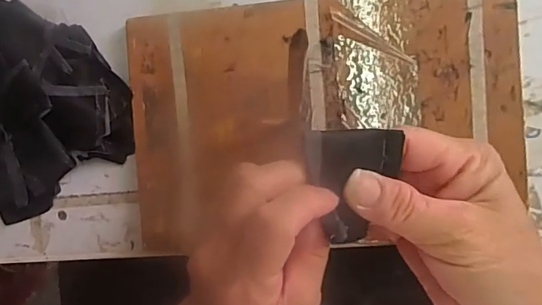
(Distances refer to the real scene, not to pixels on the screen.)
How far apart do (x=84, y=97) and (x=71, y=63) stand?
3.3 centimetres

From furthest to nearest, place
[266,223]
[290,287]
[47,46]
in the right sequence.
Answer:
1. [47,46]
2. [290,287]
3. [266,223]

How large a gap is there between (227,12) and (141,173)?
0.447 ft

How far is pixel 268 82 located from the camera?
1.122ft

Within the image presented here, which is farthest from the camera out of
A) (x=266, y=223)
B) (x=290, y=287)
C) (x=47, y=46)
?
(x=47, y=46)

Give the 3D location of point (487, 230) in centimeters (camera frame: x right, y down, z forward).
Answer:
(9.1, 3.4, 21.4)

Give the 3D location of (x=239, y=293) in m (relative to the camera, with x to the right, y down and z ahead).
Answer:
(-0.014, 0.058, 0.190)

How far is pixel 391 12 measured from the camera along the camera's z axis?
0.341 meters

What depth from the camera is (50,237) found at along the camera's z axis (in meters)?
0.358

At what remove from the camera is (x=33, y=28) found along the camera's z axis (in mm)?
343

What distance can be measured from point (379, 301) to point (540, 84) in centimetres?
19.0

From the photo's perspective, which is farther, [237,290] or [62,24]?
[62,24]

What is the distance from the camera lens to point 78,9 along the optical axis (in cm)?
35.4

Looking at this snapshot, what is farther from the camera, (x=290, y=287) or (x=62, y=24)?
(x=62, y=24)

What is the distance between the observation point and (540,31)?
35.2 cm

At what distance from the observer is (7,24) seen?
0.346 metres

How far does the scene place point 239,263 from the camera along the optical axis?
192 mm

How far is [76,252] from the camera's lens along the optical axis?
14.07 inches

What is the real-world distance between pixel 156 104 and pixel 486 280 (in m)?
0.239

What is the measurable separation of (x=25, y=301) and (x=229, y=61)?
103.2 cm

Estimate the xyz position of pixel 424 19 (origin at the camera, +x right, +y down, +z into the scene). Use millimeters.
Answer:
(104, -92, 342)

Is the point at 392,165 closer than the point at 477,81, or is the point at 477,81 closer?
the point at 392,165

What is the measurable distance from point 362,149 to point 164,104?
176mm
